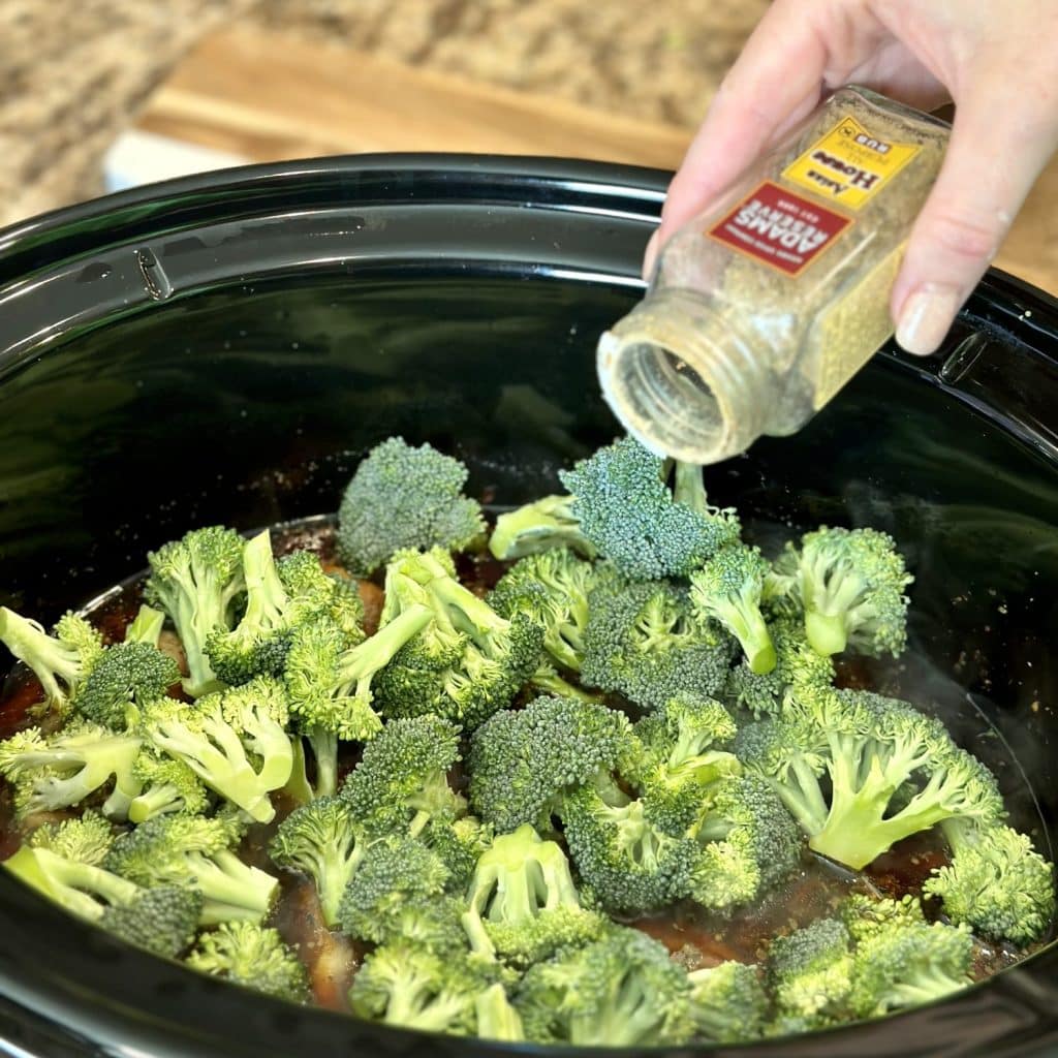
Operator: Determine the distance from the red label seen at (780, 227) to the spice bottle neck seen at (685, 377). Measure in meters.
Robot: 0.053 metres
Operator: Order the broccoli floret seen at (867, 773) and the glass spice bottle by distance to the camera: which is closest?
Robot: the glass spice bottle
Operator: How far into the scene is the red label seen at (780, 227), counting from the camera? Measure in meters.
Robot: 0.471 metres
